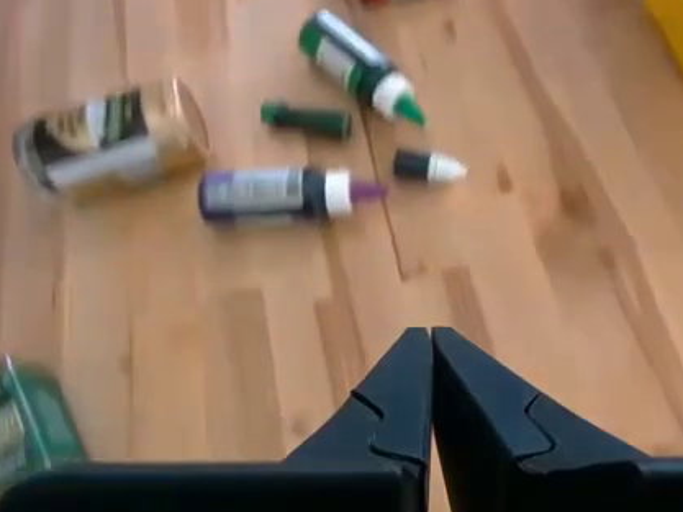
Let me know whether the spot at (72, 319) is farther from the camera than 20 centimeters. yes
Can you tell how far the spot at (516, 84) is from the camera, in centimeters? 37.7 centimeters
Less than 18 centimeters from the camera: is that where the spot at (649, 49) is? no
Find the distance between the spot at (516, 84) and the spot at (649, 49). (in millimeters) 102 millimeters
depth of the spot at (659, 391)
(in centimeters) 27.7 centimeters
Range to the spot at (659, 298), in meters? 0.298 meters
